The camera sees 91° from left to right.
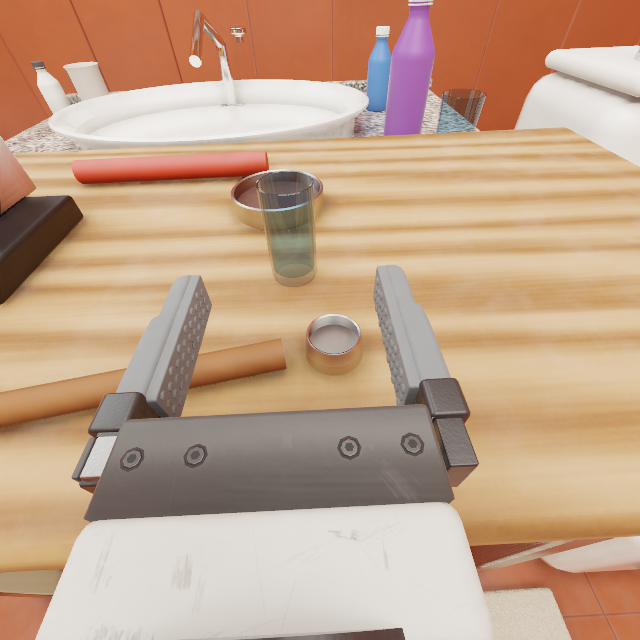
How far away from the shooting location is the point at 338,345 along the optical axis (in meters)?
0.185

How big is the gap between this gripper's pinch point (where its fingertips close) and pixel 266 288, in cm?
11.1

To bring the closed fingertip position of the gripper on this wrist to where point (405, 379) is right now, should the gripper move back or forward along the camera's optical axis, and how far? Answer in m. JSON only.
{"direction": "back", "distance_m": 0.040}

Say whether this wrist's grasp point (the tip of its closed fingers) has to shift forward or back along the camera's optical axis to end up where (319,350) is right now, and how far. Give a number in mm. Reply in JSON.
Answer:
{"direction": "forward", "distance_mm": 42}

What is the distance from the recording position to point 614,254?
0.823ft

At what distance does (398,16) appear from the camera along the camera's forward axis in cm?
106.5

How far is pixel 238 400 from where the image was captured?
0.565 feet

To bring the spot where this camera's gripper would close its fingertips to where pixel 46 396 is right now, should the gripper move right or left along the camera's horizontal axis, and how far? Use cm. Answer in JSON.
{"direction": "left", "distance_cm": 12.6}

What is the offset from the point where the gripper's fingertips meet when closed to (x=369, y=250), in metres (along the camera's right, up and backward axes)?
(0.054, 0.045, -0.136)

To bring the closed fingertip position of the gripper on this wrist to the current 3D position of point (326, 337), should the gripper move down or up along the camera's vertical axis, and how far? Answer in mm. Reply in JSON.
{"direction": "down", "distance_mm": 25}

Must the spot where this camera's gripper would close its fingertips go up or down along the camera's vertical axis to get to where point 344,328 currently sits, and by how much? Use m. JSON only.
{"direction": "down", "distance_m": 0.019}

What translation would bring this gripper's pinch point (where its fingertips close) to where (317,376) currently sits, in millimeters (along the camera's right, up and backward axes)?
(11, -47, -52)

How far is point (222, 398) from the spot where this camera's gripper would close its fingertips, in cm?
8.4

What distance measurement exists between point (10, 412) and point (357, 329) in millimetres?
182

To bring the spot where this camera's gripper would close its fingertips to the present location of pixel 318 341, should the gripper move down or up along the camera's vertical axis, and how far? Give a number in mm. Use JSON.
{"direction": "down", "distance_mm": 27}

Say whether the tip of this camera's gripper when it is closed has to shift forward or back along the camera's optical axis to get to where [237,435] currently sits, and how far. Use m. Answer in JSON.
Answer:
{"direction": "back", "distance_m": 0.062}

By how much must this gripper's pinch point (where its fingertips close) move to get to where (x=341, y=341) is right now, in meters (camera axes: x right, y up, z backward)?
(0.025, -0.027, -0.058)

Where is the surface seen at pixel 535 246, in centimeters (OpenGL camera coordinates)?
(18.0, 6.1, -26.1)

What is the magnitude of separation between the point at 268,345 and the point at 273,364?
1.1cm
